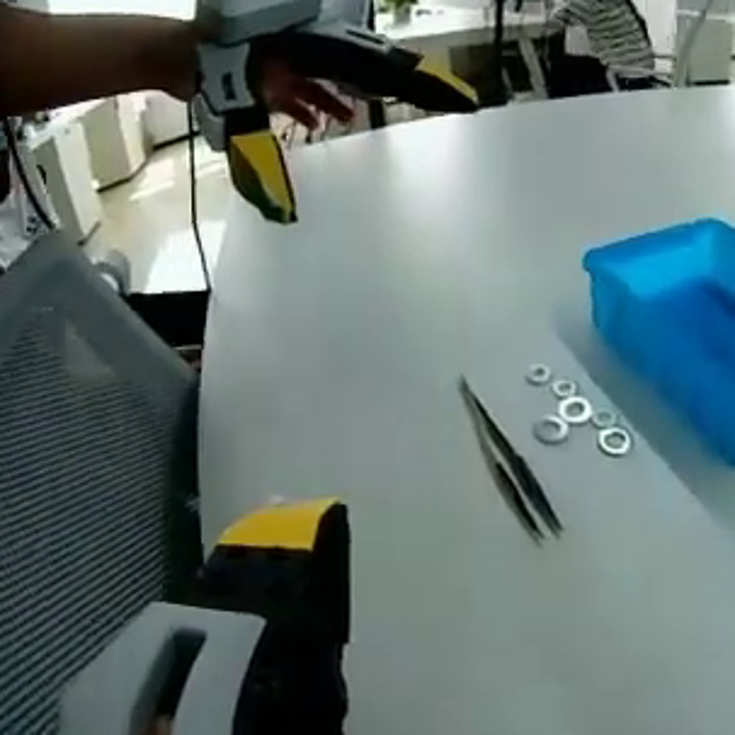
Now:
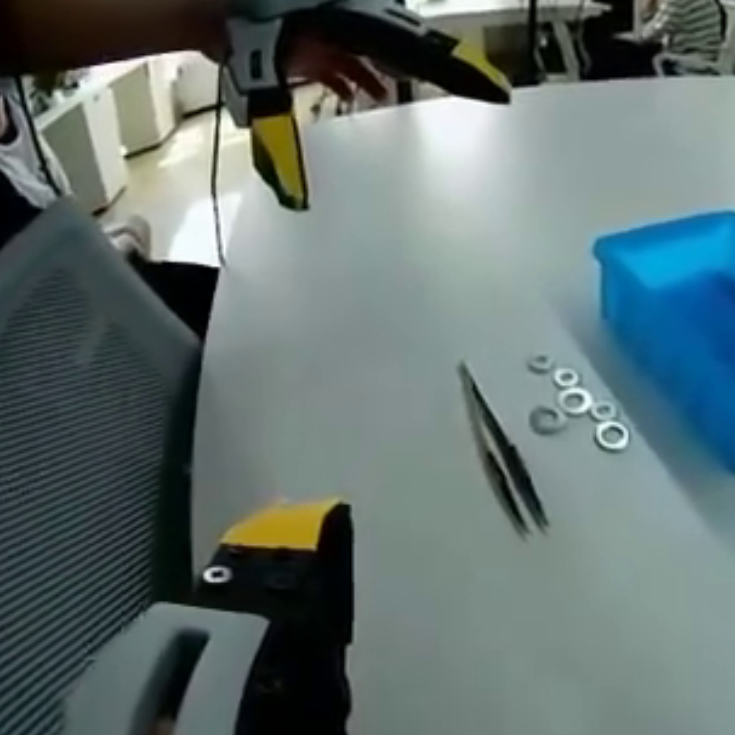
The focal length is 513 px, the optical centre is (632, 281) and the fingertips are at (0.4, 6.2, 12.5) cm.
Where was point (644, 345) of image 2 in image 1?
[638, 352]
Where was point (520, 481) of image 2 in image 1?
[531, 490]
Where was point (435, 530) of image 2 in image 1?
[449, 541]
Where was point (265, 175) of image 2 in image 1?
[248, 194]
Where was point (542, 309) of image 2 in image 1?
[535, 322]
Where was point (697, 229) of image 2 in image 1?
[681, 237]
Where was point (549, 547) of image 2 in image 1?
[559, 552]
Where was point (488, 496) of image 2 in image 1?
[500, 505]
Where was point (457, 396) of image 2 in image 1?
[460, 412]
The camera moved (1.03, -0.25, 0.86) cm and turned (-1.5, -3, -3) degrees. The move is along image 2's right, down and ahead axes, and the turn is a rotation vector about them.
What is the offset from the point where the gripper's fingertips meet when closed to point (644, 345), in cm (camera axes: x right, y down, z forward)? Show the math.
Same point in image 1: (638, 352)
Lens distortion: small
With the camera's turn undone = (638, 352) rotated by (1.5, 3, 3) degrees = (661, 339)
Disparity in x = 661 − 644 = 17 px
Pixels from centre = 661 − 632 = 29 px
Depth = (focal length × move right − pixels from centre × move ahead) / disparity = (513 × 1.03 − 29 × 0.86) / 17 = (528.39 − 24.94) / 17 = 503.45 / 17 = 29.6 cm
Right of the camera = (x − centre x) × depth / focal length = (644 − 632) × 29.6 / 513 = 0.7 cm
Down from the camera = (y − centre y) × depth / focal length = (345 − 281) × 29.6 / 513 = 3.7 cm
From the fingertips = (right, down, depth) − fingertips = (0.7, 3.7, 29.6) − (0.4, 6.2, 12.5) = (0.3, -2.5, 17.1) cm
Would closing now pinch that exact spot? no
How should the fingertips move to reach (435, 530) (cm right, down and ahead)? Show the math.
Same point in image 1: (449, 541)
Lens distortion: significant, but it mostly cancels in the depth
With the camera's turn undone = (449, 541) rotated by (1.5, 3, 3) degrees = (468, 511)
Disparity in x = 468 − 435 = 33 px
Pixels from centre = 468 − 632 = -164 px
Depth = (focal length × move right − pixels from centre × move ahead) / disparity = (513 × 1.03 − (-164) × 0.86) / 33 = (528.39 − (-141.04)) / 33 = 669.43 / 33 = 20.3 cm
Right of the camera ≈ -9.0 cm
Down from the camera ≈ 11.4 cm
From the fingertips = (right, down, depth) − fingertips = (-9.0, 11.4, 20.3) − (0.4, 6.2, 12.5) = (-9.4, 5.2, 7.8) cm
Would closing now pinch that exact spot? no
